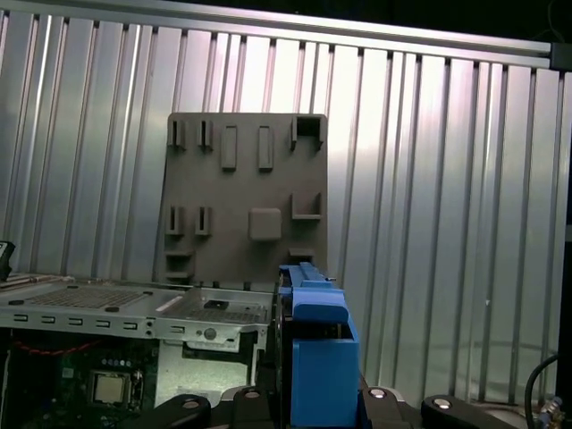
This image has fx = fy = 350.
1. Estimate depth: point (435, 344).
46.0 centimetres.
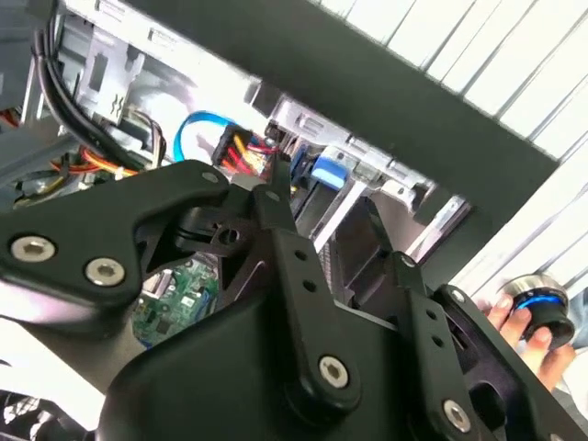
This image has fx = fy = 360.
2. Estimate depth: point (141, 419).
5.1 centimetres.
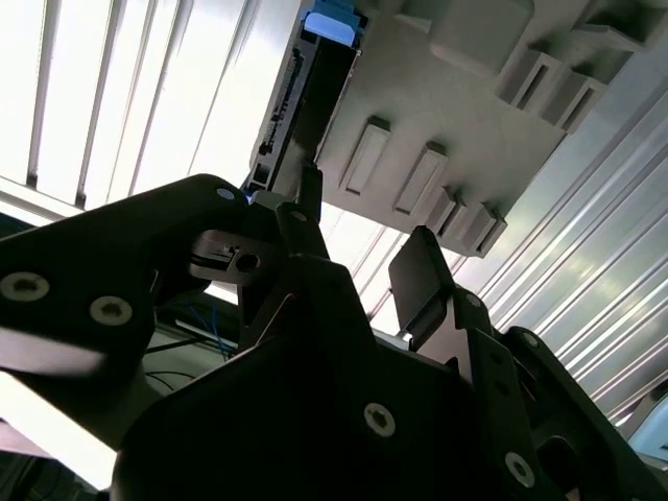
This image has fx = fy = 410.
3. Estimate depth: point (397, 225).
34.3 centimetres.
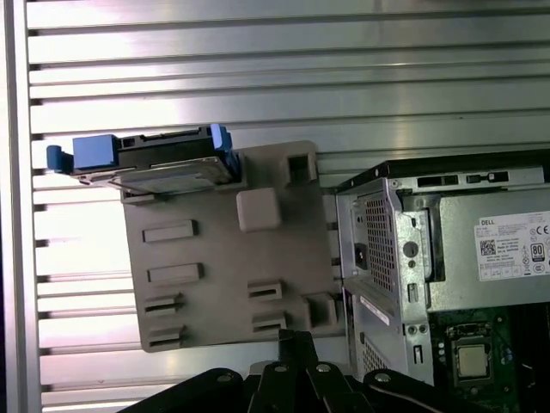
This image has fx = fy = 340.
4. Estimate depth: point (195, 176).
28.0 centimetres.
